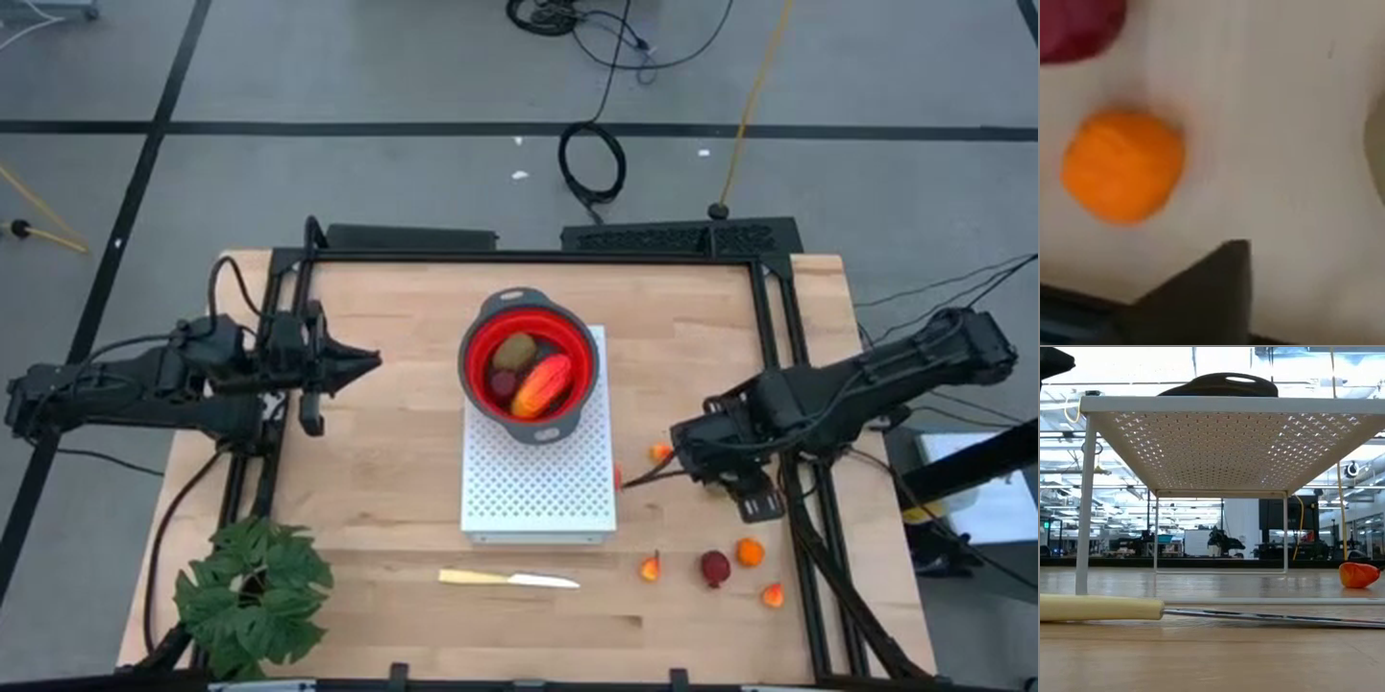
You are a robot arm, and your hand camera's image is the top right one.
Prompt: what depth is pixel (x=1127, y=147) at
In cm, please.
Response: 22.7

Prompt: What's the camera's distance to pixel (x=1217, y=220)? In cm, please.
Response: 25.9

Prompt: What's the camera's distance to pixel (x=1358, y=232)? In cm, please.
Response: 24.1

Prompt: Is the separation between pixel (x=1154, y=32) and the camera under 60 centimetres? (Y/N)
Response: Y

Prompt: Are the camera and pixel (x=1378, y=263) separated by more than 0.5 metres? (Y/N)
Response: N

